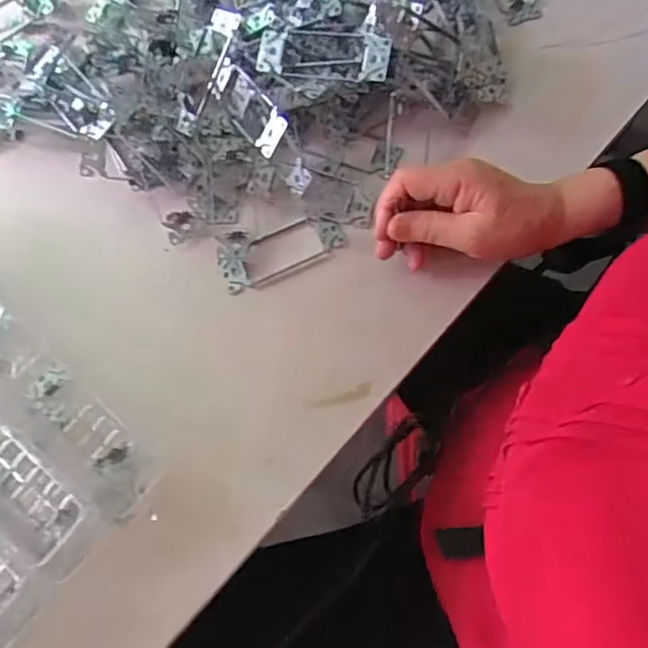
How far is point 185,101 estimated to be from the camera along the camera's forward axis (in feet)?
1.69

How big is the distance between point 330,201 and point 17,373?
0.903ft

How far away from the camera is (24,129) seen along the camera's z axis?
1.714 ft

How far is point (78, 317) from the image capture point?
0.49 meters

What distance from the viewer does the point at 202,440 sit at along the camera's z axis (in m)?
0.44

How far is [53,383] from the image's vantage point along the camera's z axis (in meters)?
0.43

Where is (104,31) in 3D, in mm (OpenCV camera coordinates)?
(-192, -255, 529)

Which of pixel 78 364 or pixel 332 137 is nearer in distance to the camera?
pixel 78 364

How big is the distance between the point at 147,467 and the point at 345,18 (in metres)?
0.40

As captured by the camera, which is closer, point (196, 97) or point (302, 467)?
point (302, 467)

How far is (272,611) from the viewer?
63.6 centimetres

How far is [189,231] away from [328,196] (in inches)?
4.66

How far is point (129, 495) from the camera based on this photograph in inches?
16.88

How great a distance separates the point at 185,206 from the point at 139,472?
214 mm

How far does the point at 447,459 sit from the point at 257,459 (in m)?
0.19

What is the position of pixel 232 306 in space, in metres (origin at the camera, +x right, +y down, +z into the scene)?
(-0.074, -0.014, 0.489)

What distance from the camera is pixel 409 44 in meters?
0.49

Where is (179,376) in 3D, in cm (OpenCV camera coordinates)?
(-11.0, 4.0, 46.2)

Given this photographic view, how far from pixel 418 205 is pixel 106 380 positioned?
0.863 feet

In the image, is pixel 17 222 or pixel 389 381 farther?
pixel 17 222

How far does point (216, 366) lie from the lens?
46.8 cm
